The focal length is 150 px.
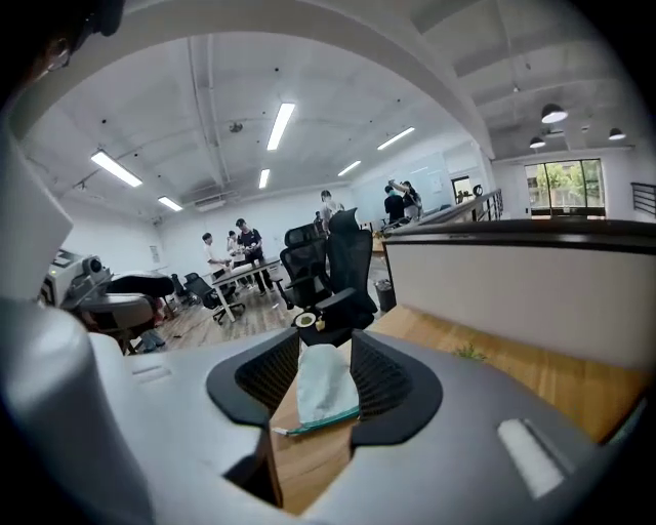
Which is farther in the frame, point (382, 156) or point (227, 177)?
point (382, 156)

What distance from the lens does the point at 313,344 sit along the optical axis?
0.921m

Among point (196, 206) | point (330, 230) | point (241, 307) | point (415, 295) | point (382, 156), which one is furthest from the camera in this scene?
point (382, 156)

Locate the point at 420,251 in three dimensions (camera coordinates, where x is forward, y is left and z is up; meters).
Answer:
(0.412, -0.277, 0.011)

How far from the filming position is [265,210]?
5.213 meters

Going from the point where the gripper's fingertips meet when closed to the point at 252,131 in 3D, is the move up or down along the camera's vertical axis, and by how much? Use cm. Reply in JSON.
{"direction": "up", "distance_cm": 284.4}

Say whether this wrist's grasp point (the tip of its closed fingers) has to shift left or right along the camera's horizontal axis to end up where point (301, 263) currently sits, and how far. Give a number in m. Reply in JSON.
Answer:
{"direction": "left", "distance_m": 0.229}

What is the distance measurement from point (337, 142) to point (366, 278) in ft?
16.260

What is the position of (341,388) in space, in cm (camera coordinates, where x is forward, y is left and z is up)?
(28.4, -3.5, -29.9)

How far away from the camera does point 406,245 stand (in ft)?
1.481

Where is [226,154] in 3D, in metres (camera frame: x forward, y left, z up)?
(3.120, 2.561, 2.584)

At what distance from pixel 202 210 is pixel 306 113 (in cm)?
433.9

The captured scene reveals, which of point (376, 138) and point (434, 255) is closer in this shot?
point (434, 255)

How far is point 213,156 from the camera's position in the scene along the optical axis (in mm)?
2808

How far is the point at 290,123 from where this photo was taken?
2863 mm

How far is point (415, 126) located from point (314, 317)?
570.5cm

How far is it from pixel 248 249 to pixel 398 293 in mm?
3233

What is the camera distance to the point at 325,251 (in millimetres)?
1606

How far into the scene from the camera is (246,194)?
4.818m

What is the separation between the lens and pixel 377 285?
166.6 cm

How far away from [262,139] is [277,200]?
2.348 m

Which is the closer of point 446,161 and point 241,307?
point 241,307

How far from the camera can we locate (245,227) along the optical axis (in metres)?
3.156

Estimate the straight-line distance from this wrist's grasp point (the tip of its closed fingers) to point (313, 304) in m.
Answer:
1.454

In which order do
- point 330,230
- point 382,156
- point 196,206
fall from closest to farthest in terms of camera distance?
1. point 330,230
2. point 196,206
3. point 382,156

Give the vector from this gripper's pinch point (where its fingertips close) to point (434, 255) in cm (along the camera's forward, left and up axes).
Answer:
(27.1, -30.6, 5.2)

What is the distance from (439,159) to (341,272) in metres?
4.860
